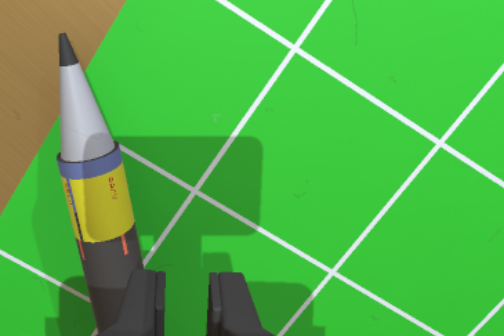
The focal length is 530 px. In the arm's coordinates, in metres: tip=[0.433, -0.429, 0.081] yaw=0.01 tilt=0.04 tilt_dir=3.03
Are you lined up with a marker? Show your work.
Marker: pixel (95, 192)
Going straight down, the gripper lands at: (189, 230)
Error right in the image ≈ -0.026 m
Error up in the image ≈ 0.020 m
Image right, in the arm's axes = (cos(yaw), sin(yaw)) = (cos(0.01), sin(0.01)) = (1.000, 0.010)
Image up, in the arm's axes = (-sin(yaw), cos(yaw)) = (-0.010, 1.000)
Move = error right * image right + error up * image up = -0.026 * (1.000, 0.010) + 0.020 * (-0.010, 1.000) = (-0.026, 0.020) m
New position = tip + move = (0.433, -0.429) + (-0.026, 0.020) = (0.407, -0.409) m
Length of the move = sqrt((-0.026)^2 + 0.020^2) = 0.033 m
Lined up (within 0.02 m)? 0.033 >= 0.02, so no
